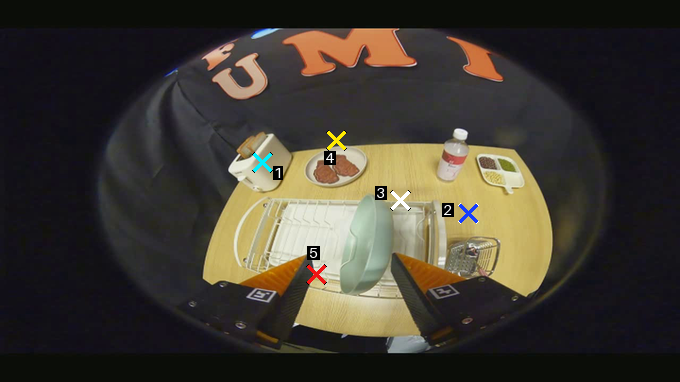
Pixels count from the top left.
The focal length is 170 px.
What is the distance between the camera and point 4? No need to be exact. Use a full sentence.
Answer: The z-distance from the camera to point 4 is 62 cm.
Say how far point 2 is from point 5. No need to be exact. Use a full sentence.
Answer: The distance of point 2 from point 5 is about 39 cm.
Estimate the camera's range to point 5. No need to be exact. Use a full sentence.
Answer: Point 5 has a depth from the camera of 36 cm.
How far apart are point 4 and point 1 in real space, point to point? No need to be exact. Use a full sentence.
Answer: distance from point 4 to point 1 is roughly 28 cm
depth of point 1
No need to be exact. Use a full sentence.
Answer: Seen from the camera, point 1 lies at a depth of 49 cm.
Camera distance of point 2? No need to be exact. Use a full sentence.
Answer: By my estimate, point 2 is 34 cm from the camera.
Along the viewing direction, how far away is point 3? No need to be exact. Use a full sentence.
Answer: The range from the camera to point 3 is 41 cm.
